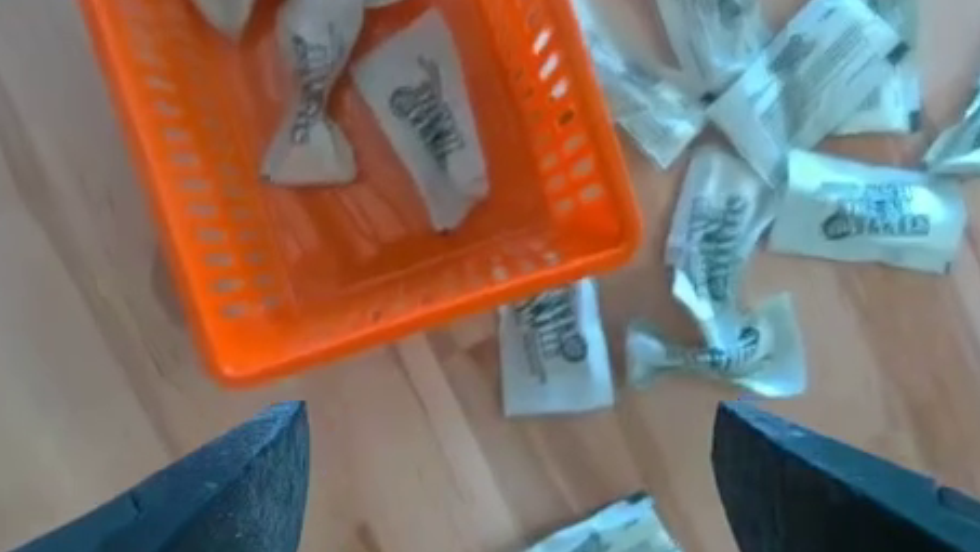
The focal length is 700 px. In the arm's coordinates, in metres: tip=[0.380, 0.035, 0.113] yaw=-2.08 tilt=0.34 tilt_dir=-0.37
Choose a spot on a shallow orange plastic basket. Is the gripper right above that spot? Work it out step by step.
Shallow orange plastic basket: pixel (585, 221)
Spot straight below the gripper: (505, 356)
Gap right in the picture ~ 0.021 m
Gap up in the picture ~ 0.040 m
Picture right, in the arm's axes = (cos(yaw), sin(yaw)) = (cos(-2.08), sin(-2.08)) = (-0.487, -0.873)
Picture up, in the arm's axes = (-sin(yaw), cos(yaw)) = (0.873, -0.487)
Move = gap right * picture right + gap up * picture up = 0.021 * (-0.487, -0.873) + 0.040 * (0.873, -0.487) = (0.025, -0.038) m
Target = tip + move = (0.380, 0.035) + (0.025, -0.038) = (0.405, -0.003) m
Distance to move = sqrt(0.025**2 + (-0.038)**2) = 0.045 m
Lined up (within 0.02 m)? 0.045 >= 0.02, so no
